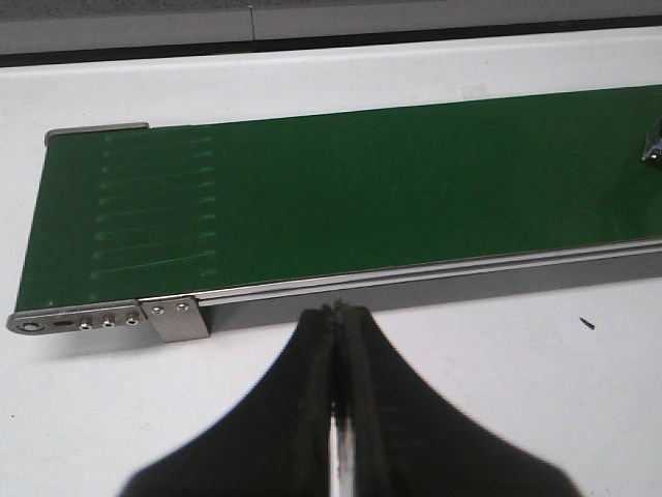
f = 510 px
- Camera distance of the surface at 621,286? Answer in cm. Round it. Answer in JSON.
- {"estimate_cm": 42}
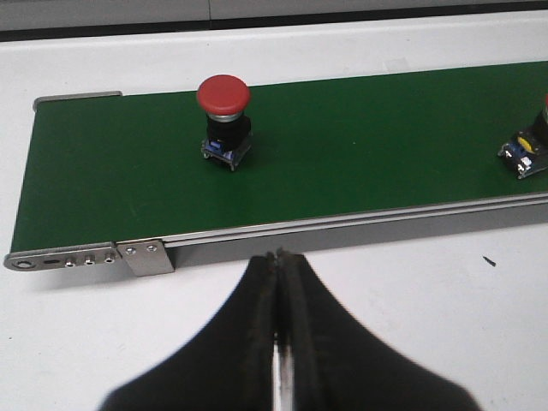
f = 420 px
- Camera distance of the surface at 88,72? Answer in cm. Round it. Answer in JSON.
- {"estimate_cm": 49}
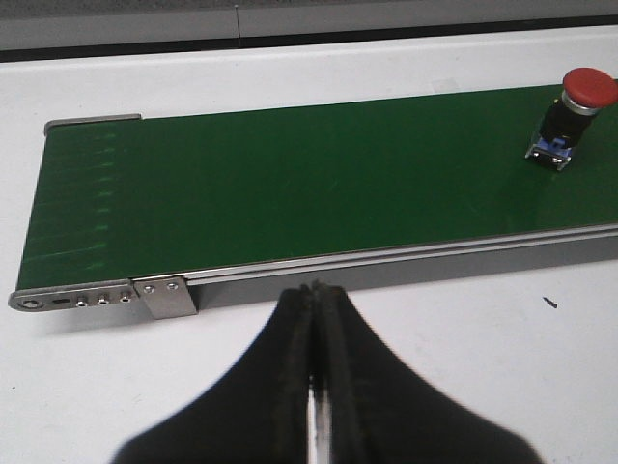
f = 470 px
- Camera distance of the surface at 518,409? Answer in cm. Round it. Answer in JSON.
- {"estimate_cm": 35}
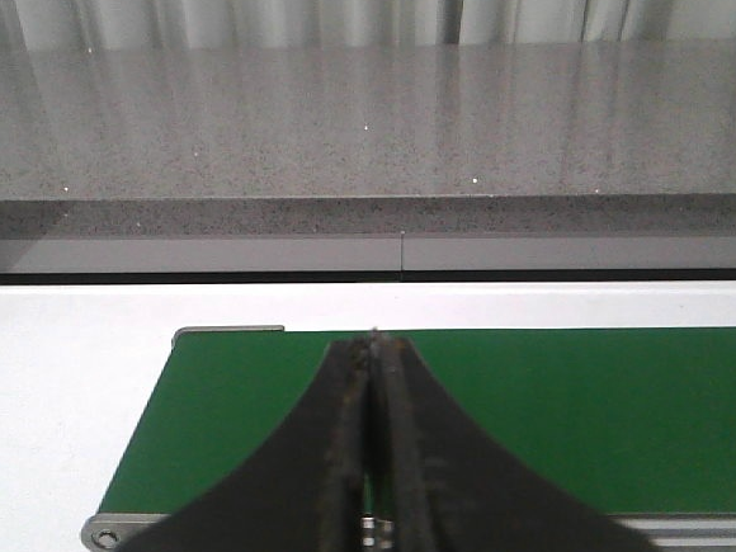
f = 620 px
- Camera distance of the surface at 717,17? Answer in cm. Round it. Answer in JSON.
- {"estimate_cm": 106}
